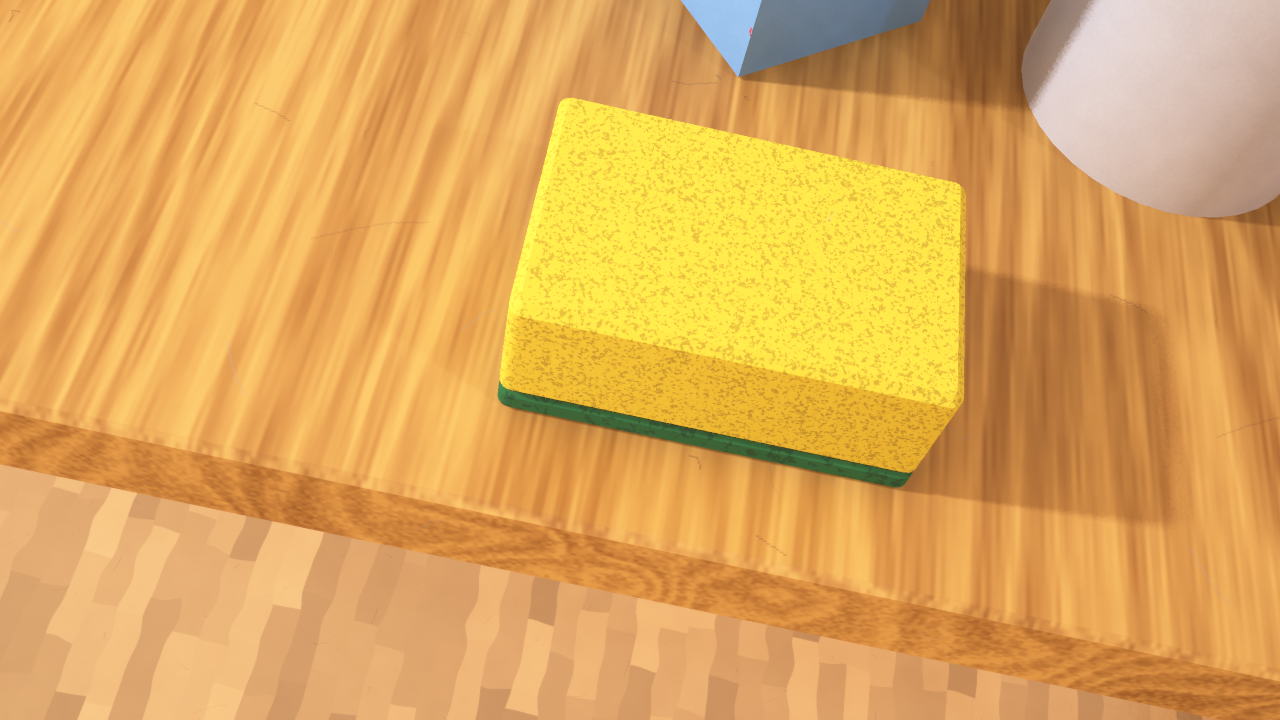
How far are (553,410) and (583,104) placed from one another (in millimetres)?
66

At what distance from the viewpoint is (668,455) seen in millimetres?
284

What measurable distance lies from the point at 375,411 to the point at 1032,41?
0.692 ft

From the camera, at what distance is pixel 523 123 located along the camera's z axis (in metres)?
0.329

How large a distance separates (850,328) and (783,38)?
0.113 m

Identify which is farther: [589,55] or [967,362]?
[589,55]

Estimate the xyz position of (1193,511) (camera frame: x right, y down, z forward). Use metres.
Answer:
(0.125, 0.034, 0.298)

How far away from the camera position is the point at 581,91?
0.338 meters

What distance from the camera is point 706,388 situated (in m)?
0.266

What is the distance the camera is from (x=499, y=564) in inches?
11.51

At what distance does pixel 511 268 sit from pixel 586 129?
0.135 feet

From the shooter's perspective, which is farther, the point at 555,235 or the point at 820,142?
the point at 820,142

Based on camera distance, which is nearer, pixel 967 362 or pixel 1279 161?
pixel 967 362

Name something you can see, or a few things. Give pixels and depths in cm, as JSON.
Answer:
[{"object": "sponge", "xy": [739, 296], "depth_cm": 26.3}]

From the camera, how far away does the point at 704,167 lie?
0.280m

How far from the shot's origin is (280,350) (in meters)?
0.283

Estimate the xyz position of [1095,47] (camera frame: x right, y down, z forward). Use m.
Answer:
(0.114, -0.078, 0.330)

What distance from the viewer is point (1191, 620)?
0.927 feet
